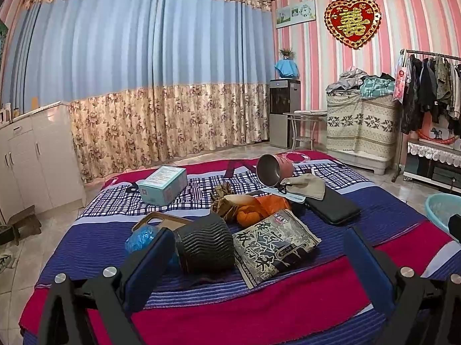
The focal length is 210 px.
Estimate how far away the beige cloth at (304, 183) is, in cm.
44.0
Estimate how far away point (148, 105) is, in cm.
203.8
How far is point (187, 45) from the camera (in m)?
2.11
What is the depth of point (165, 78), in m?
2.06
